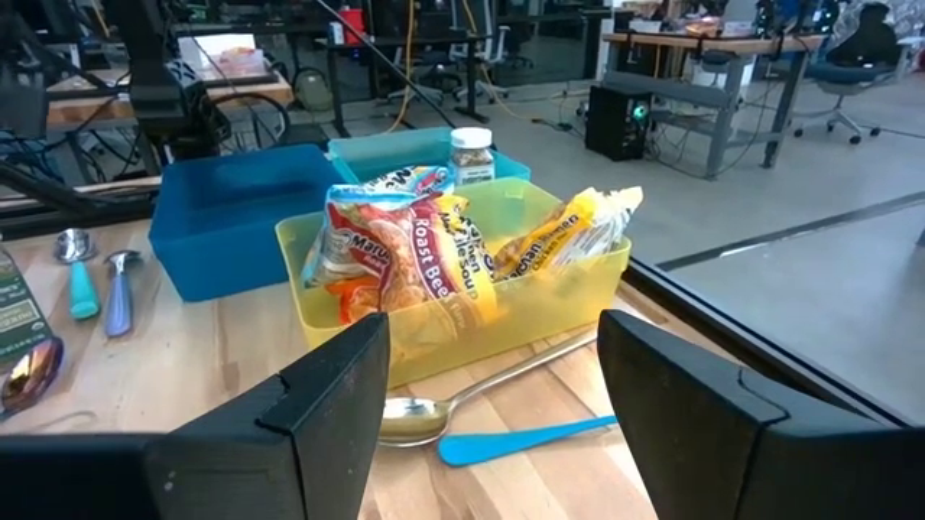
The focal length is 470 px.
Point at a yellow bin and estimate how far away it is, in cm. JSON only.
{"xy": [554, 301], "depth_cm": 35.0}
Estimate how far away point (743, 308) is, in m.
1.803
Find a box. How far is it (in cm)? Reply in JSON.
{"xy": [229, 195], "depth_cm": 62.5}
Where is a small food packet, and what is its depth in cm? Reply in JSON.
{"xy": [580, 231], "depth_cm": 33.0}
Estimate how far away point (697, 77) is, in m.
3.267
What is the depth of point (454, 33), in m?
4.371
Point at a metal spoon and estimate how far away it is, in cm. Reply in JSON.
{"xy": [415, 418], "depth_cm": 28.3}
